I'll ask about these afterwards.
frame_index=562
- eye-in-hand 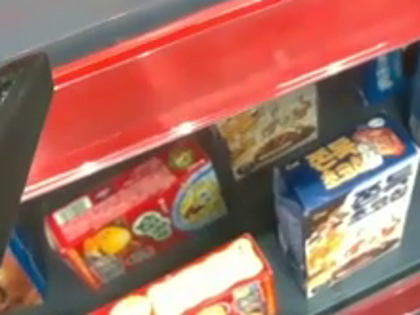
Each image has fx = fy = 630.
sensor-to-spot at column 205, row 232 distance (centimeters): 58
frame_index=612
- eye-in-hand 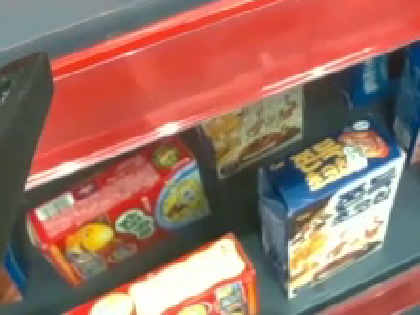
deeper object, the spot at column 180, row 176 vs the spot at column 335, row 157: spot at column 180, row 176
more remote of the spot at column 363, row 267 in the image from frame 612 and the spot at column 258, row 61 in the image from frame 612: spot at column 363, row 267 in the image from frame 612
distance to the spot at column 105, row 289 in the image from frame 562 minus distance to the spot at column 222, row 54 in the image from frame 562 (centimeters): 35
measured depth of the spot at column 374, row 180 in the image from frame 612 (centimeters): 44
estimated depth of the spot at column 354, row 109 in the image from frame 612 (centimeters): 62
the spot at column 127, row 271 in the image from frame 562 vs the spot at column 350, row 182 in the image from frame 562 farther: spot at column 127, row 271 in the image from frame 562
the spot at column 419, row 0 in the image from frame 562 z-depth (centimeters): 22
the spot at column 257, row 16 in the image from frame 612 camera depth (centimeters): 20
